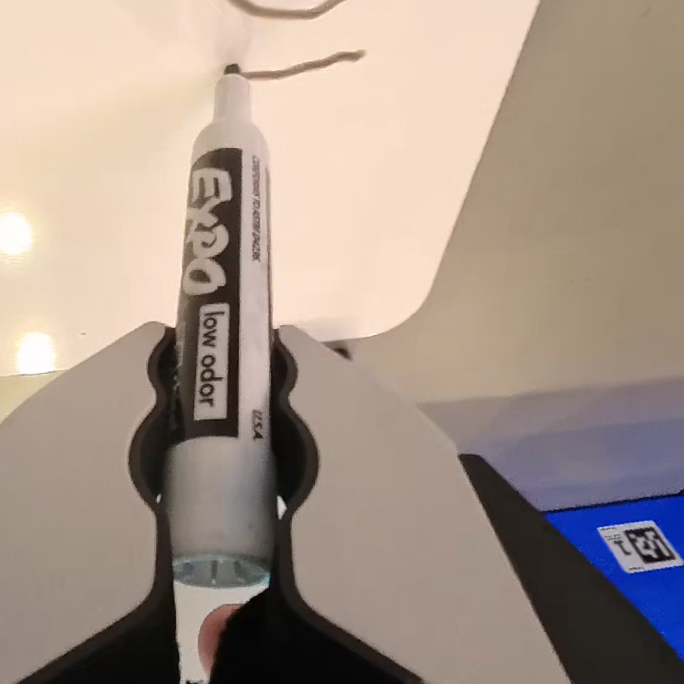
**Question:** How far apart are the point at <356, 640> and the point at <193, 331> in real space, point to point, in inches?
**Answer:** Approximately 2.3 inches.

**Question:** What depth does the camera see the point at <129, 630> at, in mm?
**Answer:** Estimated at 65 millimeters.

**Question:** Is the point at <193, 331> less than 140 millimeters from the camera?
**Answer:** Yes

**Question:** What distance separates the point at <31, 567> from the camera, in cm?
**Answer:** Approximately 6.9 centimeters.

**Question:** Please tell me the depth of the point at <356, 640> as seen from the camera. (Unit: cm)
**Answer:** Estimated at 6.8 centimeters.

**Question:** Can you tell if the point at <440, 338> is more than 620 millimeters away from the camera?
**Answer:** No

